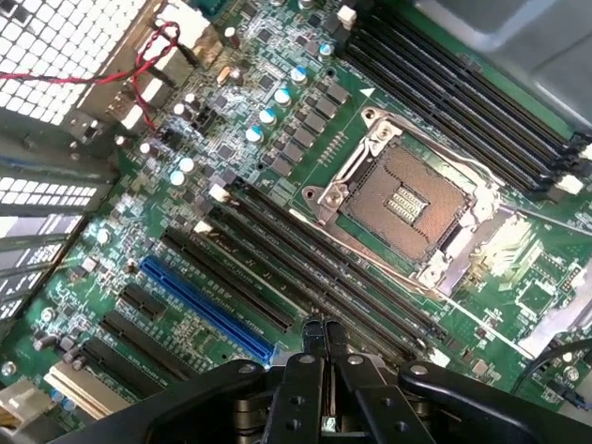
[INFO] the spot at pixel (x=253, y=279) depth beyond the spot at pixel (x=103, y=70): 35 mm
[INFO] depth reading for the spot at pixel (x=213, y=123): 212 mm
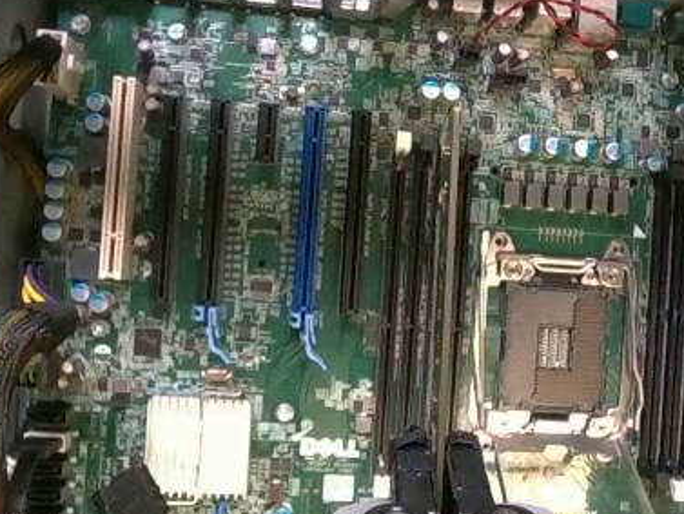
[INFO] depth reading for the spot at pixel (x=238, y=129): 320 mm
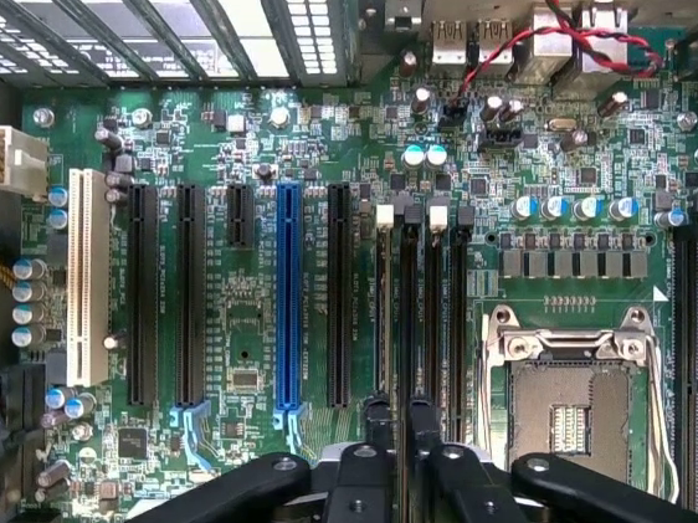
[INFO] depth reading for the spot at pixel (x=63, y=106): 209 mm
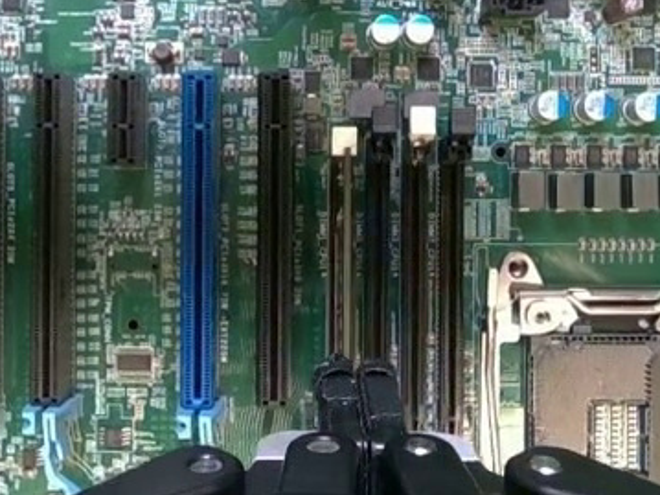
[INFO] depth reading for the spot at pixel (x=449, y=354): 202 mm
